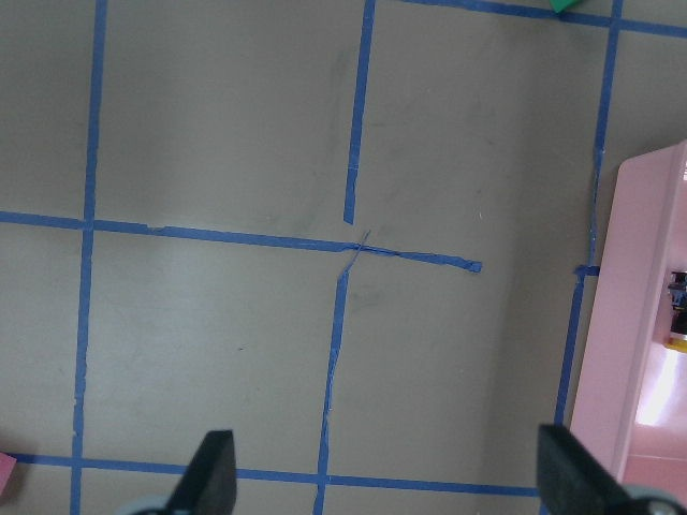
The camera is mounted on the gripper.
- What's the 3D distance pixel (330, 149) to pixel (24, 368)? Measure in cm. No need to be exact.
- 36 centimetres
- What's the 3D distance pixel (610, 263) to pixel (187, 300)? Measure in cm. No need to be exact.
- 41 centimetres
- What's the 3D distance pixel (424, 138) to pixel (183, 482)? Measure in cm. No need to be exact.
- 41 centimetres
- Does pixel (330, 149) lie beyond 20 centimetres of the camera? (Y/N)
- Y
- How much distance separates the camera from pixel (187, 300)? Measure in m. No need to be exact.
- 0.48 metres
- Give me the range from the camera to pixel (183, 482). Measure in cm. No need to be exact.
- 12 centimetres
